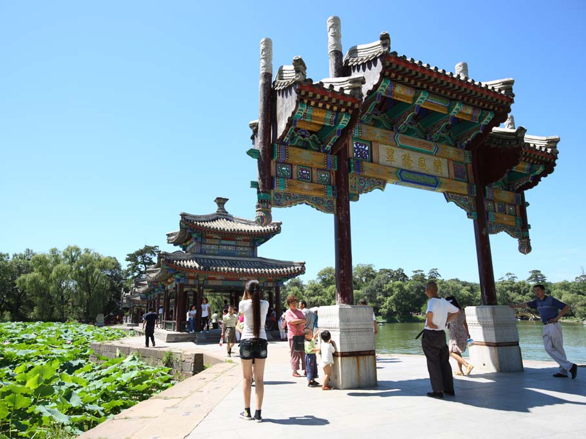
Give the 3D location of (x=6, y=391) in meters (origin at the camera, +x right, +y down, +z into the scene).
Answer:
(-4.44, 2.67, 5.90)

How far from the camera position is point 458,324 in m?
6.56

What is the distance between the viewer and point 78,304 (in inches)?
1549

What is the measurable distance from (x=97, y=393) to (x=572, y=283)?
76.0 metres

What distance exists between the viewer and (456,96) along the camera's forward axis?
6731mm

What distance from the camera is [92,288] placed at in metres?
39.7

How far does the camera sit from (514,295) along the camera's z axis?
201 ft

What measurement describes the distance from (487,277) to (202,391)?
18.3 ft

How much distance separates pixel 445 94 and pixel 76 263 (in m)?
42.3

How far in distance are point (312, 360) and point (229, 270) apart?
12.6m

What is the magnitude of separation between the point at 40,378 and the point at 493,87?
889cm

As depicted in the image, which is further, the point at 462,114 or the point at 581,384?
the point at 462,114

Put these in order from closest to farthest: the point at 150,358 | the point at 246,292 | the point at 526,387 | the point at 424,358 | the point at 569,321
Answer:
the point at 246,292, the point at 526,387, the point at 424,358, the point at 150,358, the point at 569,321

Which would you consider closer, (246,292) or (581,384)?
(246,292)

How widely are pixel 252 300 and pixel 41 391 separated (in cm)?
378

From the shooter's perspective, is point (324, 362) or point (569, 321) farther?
point (569, 321)

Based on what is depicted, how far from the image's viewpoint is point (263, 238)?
823 inches

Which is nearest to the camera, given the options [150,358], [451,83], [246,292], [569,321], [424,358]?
[246,292]

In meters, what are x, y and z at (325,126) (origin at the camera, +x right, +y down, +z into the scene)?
(0.53, -1.52, 6.33)

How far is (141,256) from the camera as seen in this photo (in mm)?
55758

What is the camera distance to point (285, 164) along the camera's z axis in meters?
6.28

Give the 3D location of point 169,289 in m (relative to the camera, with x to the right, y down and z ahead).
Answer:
(-6.73, 3.81, 20.92)

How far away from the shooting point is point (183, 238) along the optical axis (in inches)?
824
